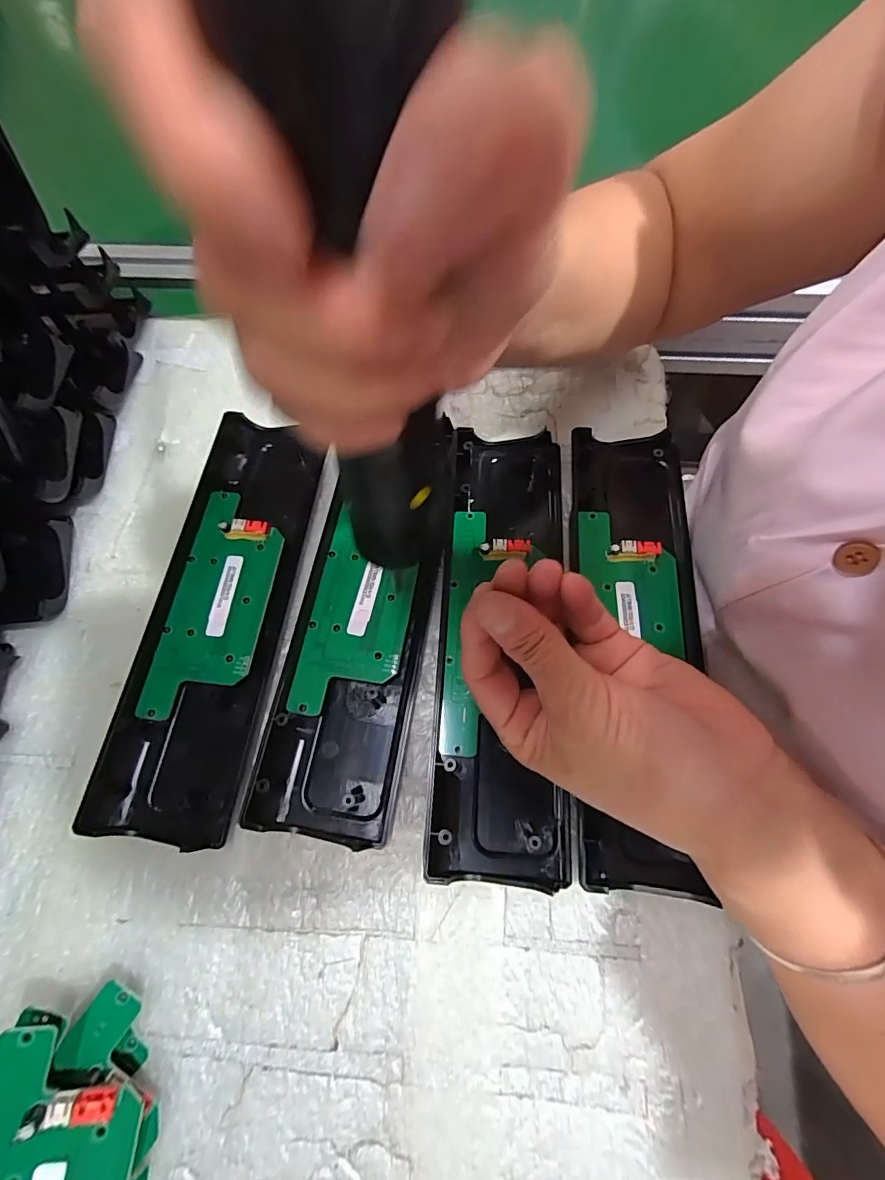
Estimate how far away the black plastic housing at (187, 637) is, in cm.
26.2
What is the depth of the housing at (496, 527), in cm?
25.5
